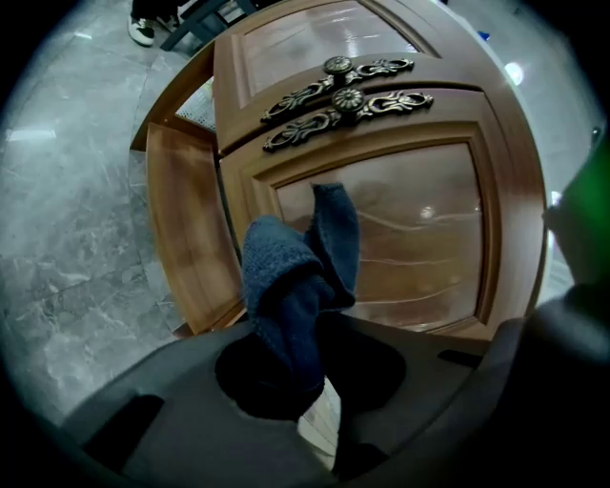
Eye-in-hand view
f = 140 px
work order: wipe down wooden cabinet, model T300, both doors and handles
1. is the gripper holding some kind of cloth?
yes, there's a blue cloth held in the gripper.
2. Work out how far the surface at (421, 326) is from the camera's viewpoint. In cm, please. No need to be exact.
About 10 centimeters
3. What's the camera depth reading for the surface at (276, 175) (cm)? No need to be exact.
About 11 centimeters
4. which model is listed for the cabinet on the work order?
model T300
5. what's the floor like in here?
it's a shiny grey floor with a marble look.
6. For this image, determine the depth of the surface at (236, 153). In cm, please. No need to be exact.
About 12 centimeters
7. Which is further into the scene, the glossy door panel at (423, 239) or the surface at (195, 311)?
The surface at (195, 311)
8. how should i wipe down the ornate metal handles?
gently, with a soft cloth
